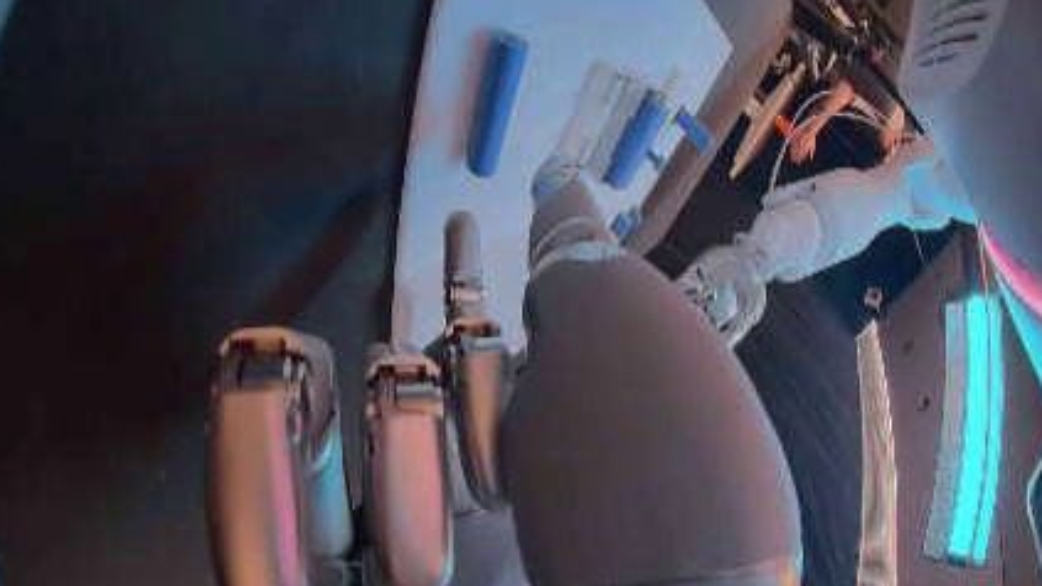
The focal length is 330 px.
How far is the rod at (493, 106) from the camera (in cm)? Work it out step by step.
Actual size ≈ 4.9 cm
Edges: (478, 173), (510, 36)
Size in the image = √((510 - 478)² + (173 - 36)²) = 141 px
Distance = focal length × actual size / size in the image = 330 × 4.9 / 141 = 11.5 cm
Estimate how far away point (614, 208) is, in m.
0.350
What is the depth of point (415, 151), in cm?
12.6
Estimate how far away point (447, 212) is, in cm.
16.5
